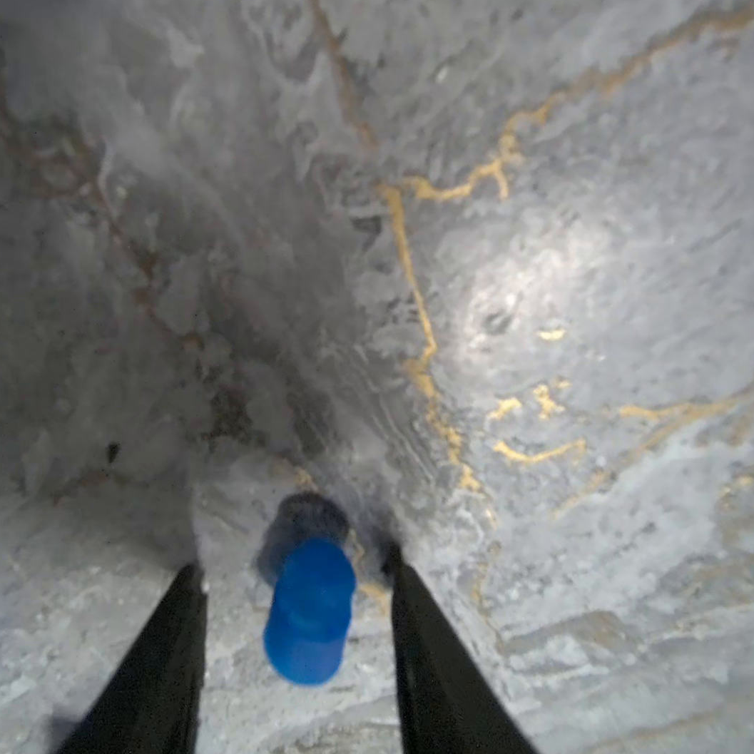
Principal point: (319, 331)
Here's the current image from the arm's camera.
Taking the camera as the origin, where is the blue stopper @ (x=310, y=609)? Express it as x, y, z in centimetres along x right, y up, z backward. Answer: (0.1, -4.7, -8.5)
